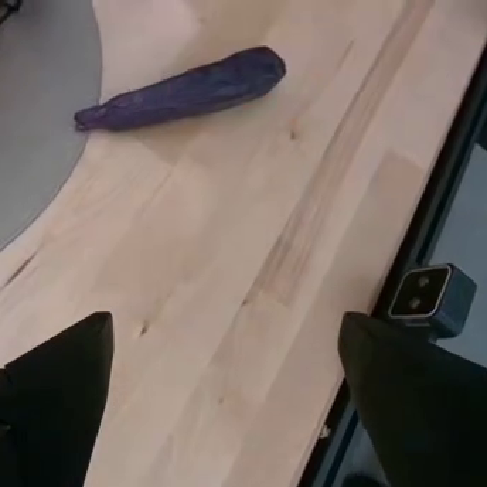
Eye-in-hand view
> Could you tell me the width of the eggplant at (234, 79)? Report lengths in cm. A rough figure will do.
3 cm
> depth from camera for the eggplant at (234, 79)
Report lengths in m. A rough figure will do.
0.33 m
